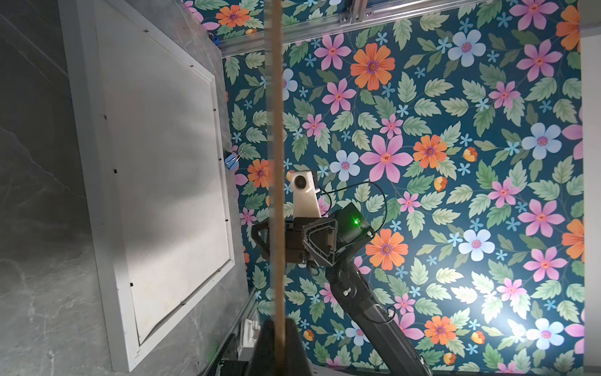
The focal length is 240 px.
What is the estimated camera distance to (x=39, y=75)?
0.225 m

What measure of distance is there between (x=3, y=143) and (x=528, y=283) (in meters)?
1.087

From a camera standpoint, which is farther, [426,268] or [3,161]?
[426,268]

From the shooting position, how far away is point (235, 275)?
2.155ft

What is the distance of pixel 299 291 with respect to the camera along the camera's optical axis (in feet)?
2.646

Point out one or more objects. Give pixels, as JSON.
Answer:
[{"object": "plain white sheet", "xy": [162, 163]}, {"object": "thin edge-on strip", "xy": [276, 125]}]

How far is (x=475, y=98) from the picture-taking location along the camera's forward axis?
0.708 metres

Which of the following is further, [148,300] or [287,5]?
[287,5]

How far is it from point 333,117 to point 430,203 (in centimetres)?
37.0

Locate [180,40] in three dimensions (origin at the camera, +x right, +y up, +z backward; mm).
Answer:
(-251, 286, -495)

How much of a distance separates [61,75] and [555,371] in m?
1.262

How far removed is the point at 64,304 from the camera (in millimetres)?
225

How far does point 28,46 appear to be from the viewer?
21.8 cm

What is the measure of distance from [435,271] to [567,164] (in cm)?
42.4

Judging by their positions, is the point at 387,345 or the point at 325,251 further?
the point at 387,345

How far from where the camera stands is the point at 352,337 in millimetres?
800

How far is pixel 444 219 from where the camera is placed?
2.425 feet

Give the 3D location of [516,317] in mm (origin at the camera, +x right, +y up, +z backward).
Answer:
(620, -352, -741)
